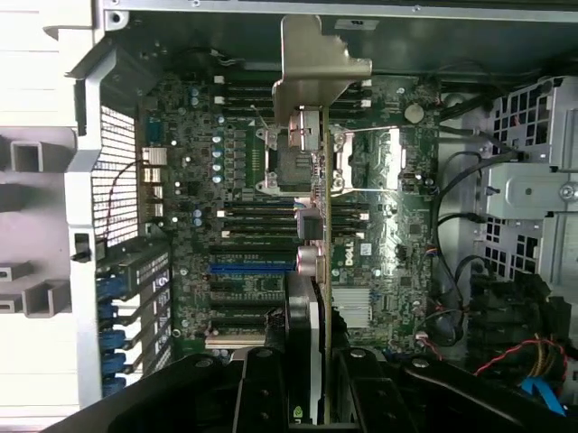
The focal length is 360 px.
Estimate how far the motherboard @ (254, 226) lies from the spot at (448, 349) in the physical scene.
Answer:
25.4 cm
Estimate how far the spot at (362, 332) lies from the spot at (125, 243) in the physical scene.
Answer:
26.4 cm
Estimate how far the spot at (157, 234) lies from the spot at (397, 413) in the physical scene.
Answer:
33.5 cm
